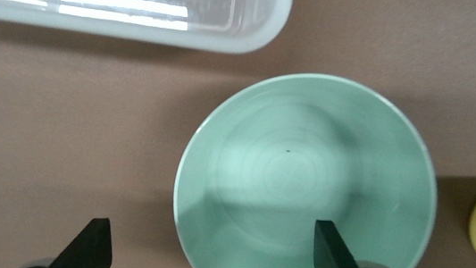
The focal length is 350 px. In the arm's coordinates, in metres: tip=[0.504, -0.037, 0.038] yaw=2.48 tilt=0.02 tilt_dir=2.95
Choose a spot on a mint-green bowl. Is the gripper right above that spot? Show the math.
Mint-green bowl: pixel (304, 148)
Where the gripper would land: (214, 222)
Offset right in the picture ≈ 0.052 m
Offset up in the picture ≈ 0.036 m
Picture right, in the arm's axes = (cos(yaw), sin(yaw)) = (cos(2.48), sin(2.48)) = (-0.789, 0.614)
Picture up, in the arm's axes = (-sin(yaw), cos(yaw)) = (-0.614, -0.789)
Move = offset right * picture right + offset up * picture up = 0.052 * (-0.789, 0.614) + 0.036 * (-0.614, -0.789) = (-0.063, 0.004) m
New position = tip + move = (0.504, -0.037) + (-0.063, 0.004) = (0.441, -0.033) m
Distance to move = sqrt((-0.063)^2 + 0.004^2) = 0.063 m
Lined up (within 0.02 m)? 0.063 >= 0.02, so no
